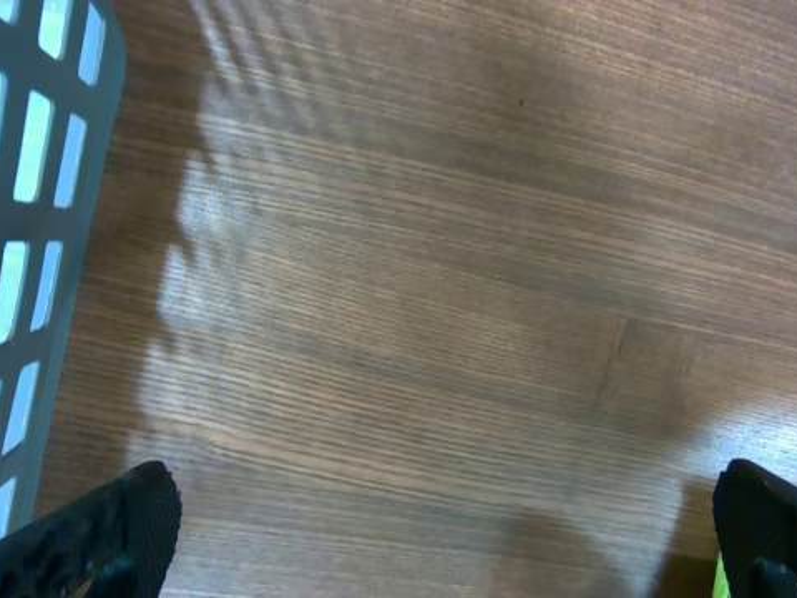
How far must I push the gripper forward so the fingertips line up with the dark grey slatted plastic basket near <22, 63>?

7.4 centimetres in the pointing direction.

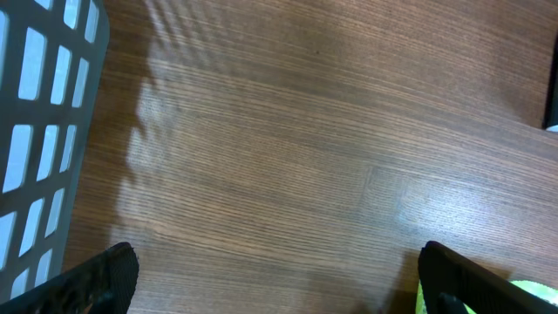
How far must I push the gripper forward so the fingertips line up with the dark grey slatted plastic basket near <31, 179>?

4.9 centimetres in the pointing direction.

